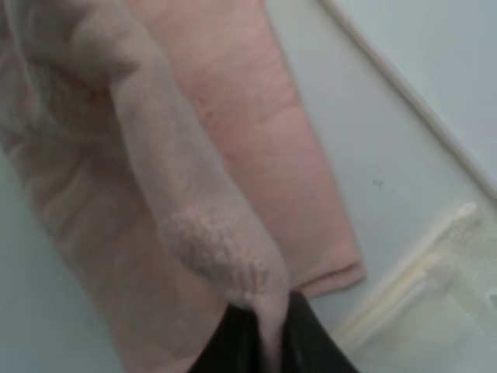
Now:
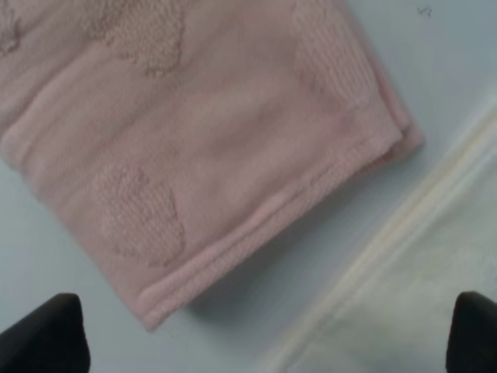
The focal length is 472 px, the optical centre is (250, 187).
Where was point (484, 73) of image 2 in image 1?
[409, 232]
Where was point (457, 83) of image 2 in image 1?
[390, 235]
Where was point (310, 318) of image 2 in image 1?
out of view
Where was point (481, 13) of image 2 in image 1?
[412, 191]
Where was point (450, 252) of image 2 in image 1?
[371, 362]
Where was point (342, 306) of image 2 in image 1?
out of view
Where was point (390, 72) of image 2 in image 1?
[348, 218]
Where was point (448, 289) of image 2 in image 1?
out of view
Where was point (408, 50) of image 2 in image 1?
[362, 205]
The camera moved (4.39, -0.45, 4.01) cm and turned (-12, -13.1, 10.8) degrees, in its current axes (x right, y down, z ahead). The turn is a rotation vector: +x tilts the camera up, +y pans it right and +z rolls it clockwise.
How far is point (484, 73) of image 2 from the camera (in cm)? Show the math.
In image 1: (409, 232)
Lens distortion: small
With the camera's turn undone = (409, 232) rotated by (12, 13.1, -10.8) degrees = (540, 87)
Shift in x = 540 - 484 = 56 px
Pixels from centre = 540 - 250 = 290 px
Depth = (focal length * move right - pixels from centre * move ahead) / shift = (472 * 4.39 - 290 * 4.01) / 56 = (2072.08 - 1162.9) / 56 = 909.18 / 56 = 16.2 cm
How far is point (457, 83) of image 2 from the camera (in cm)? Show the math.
In image 1: (390, 235)
Lens distortion: small
With the camera's turn undone = (390, 235) rotated by (12, 13.1, -10.8) degrees = (517, 95)
Shift in x = 517 - 457 = 60 px
Pixels from centre = 517 - 250 = 267 px
Depth = (focal length * move right - pixels from centre * move ahead) / shift = (472 * 4.39 - 267 * 4.01) / 60 = (2072.08 - 1070.67) / 60 = 1001.41 / 60 = 16.7 cm
